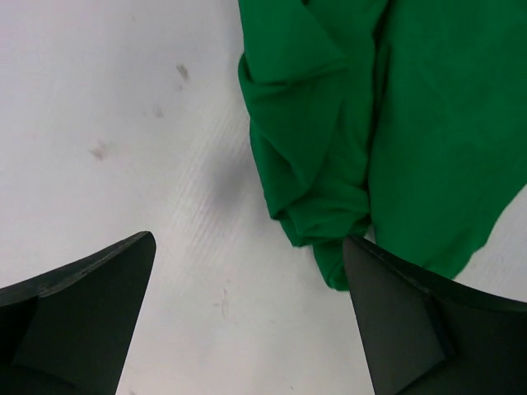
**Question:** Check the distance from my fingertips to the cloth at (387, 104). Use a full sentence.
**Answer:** The distance separating the cloth from the fingertips is 13.8 cm.

